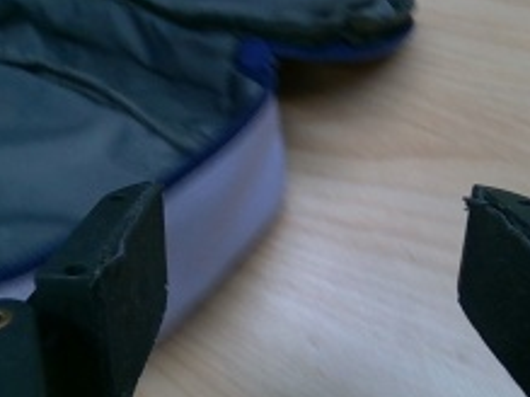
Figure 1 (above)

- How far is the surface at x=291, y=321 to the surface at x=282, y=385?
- 0.8 inches
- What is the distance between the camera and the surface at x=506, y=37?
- 9.1 inches
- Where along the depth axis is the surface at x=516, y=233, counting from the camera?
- 3.3 inches
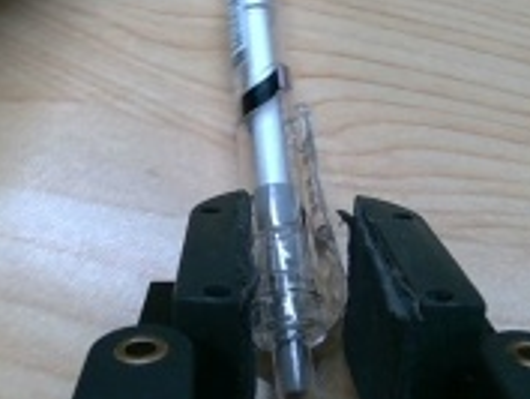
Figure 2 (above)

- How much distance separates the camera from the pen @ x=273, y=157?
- 4.0 inches
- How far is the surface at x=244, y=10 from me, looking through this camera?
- 5.3 inches
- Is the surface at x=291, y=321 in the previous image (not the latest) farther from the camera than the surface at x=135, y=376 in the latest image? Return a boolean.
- true
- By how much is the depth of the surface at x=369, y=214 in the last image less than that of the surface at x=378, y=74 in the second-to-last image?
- 5.3 inches
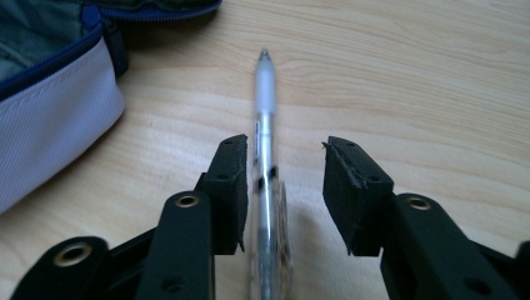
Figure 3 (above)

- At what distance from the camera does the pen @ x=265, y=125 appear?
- 5.5 inches
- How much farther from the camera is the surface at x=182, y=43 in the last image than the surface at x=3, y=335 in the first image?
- 4.5 inches
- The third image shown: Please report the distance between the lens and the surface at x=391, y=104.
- 6.2 inches
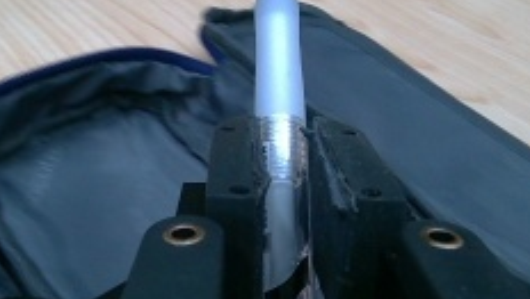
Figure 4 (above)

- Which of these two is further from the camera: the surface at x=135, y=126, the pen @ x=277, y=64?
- the surface at x=135, y=126
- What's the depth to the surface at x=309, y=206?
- 3.7 inches
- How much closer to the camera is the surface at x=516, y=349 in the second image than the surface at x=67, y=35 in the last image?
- 8.1 inches
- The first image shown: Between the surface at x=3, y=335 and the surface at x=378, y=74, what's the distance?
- 7.5 inches
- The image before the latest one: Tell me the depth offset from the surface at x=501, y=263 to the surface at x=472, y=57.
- 5.0 inches
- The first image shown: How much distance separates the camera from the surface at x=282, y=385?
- 5.7 inches
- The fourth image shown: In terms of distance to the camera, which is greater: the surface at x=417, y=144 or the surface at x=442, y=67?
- the surface at x=442, y=67
